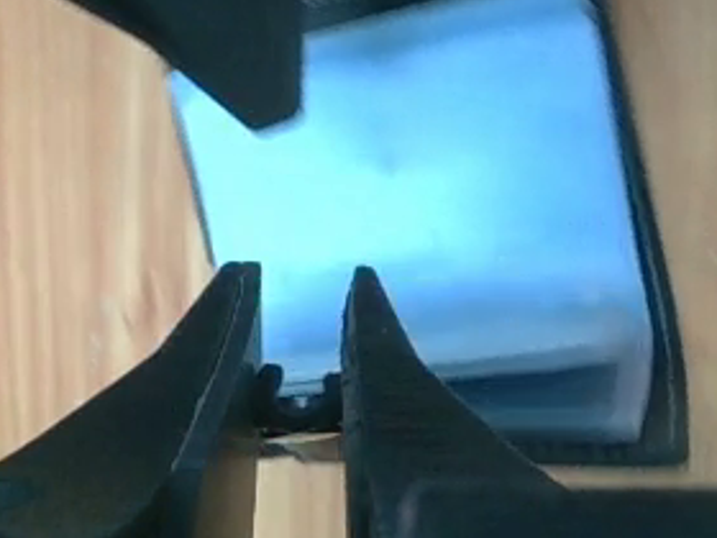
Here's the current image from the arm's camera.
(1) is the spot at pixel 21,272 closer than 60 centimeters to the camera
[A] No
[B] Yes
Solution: [B] Yes
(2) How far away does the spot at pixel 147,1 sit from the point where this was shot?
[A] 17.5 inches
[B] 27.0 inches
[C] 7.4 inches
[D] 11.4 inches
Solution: [C] 7.4 inches
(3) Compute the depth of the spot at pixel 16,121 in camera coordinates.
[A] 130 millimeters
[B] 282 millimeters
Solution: [B] 282 millimeters
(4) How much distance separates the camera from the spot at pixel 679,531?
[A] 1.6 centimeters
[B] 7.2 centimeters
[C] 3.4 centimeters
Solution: [C] 3.4 centimeters
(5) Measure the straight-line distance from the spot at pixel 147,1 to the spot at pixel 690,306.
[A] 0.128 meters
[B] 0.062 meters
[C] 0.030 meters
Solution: [A] 0.128 meters
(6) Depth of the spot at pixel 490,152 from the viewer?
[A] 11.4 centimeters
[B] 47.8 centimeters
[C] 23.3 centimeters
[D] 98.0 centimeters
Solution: [C] 23.3 centimeters
